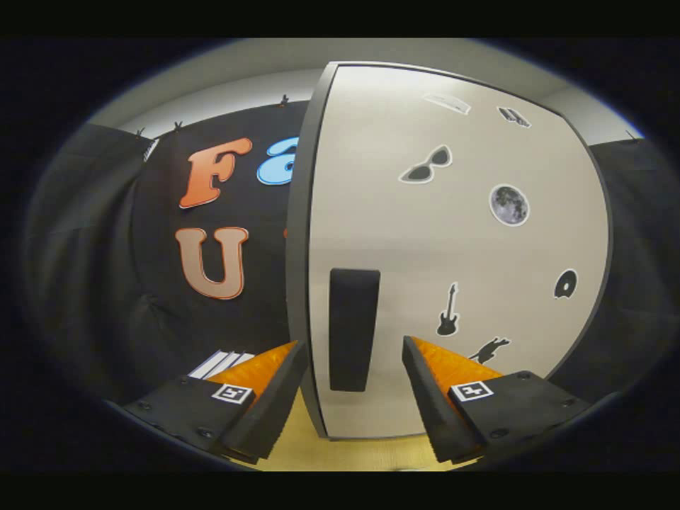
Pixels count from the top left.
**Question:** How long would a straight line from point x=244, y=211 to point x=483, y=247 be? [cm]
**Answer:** Approximately 71.0 centimetres

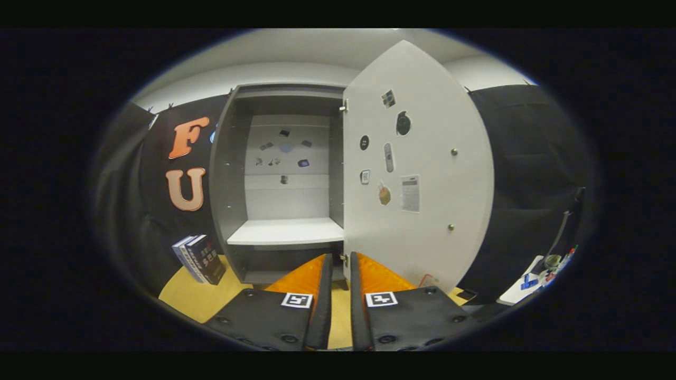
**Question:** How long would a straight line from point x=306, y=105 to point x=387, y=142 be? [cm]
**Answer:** Approximately 46.5 centimetres

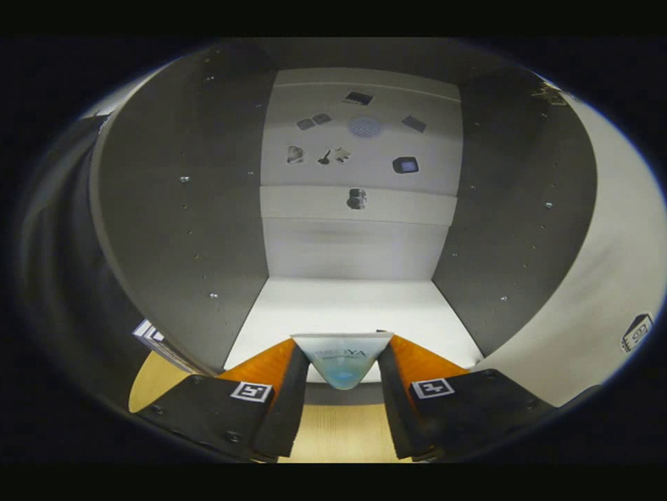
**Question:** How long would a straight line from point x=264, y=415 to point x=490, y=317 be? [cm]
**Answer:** Approximately 31.6 centimetres

